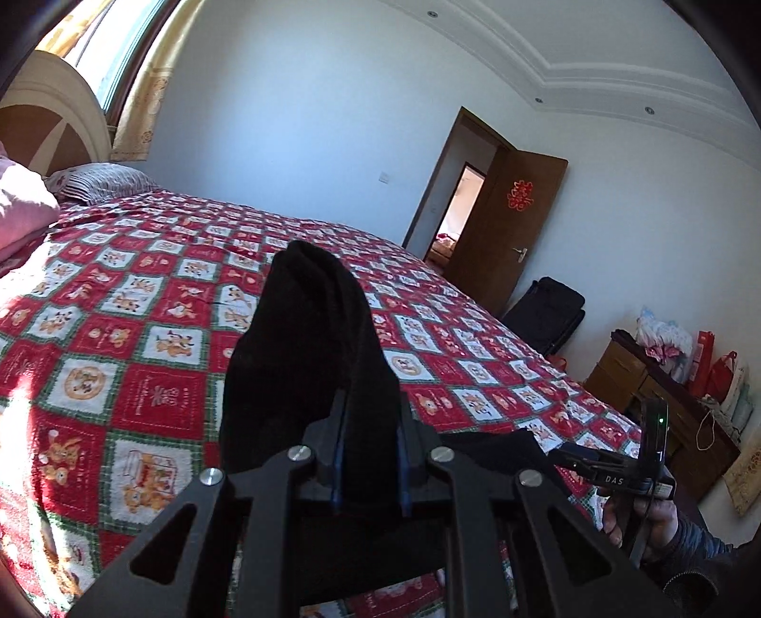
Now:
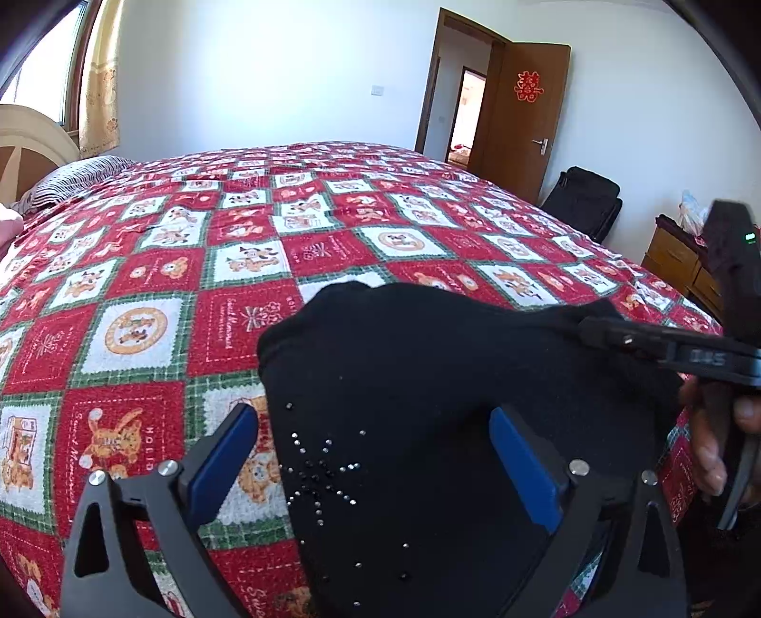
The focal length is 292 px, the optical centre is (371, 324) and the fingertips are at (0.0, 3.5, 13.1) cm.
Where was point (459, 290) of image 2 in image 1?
[441, 409]
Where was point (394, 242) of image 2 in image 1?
[402, 366]
